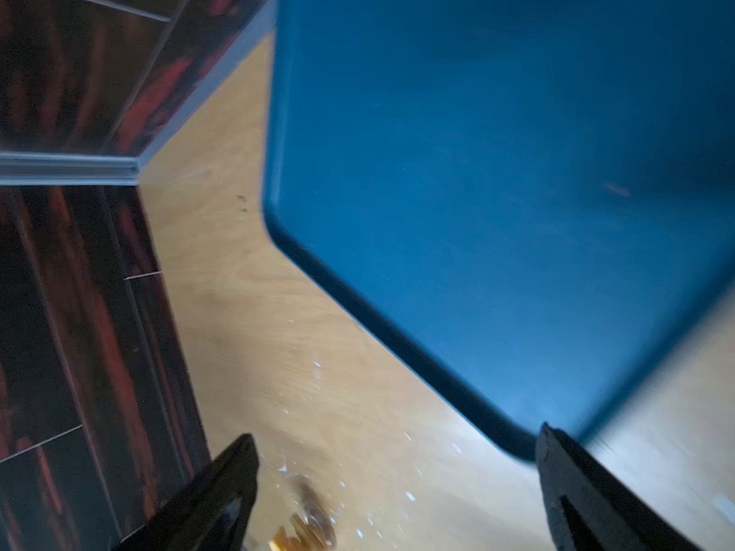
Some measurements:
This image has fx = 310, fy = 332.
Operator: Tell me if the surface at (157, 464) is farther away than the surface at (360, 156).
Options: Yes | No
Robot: Yes
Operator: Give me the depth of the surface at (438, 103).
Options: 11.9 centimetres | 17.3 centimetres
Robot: 17.3 centimetres
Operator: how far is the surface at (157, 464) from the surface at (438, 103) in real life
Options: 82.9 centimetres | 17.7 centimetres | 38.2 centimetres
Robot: 82.9 centimetres
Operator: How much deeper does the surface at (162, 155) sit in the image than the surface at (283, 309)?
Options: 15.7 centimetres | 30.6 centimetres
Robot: 15.7 centimetres
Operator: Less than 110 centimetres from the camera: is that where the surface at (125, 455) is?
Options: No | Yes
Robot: Yes
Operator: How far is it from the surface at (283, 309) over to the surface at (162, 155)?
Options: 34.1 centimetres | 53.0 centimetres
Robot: 34.1 centimetres
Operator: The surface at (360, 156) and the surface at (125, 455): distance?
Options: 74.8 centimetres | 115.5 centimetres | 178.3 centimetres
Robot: 74.8 centimetres
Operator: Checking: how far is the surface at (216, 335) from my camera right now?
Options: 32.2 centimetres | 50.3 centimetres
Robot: 50.3 centimetres
